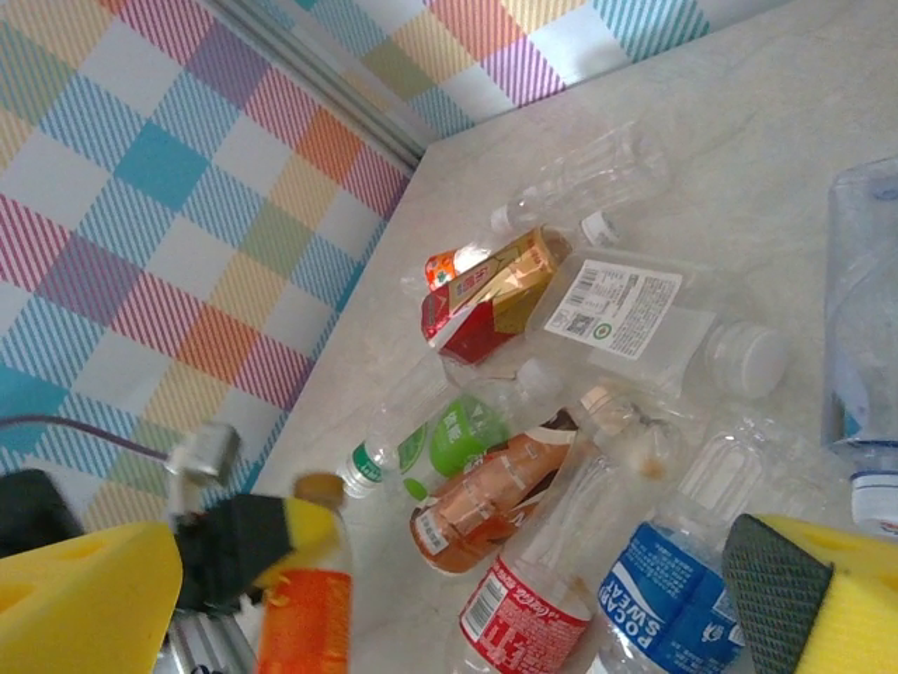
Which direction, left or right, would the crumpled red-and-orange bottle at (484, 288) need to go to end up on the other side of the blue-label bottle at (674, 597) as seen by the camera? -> Right.
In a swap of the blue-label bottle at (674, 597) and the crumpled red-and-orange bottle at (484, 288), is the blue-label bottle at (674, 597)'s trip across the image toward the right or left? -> Left.
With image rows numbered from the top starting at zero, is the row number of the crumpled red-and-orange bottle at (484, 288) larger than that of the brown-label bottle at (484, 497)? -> No.
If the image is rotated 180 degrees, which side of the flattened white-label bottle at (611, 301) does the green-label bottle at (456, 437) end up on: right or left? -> Right.
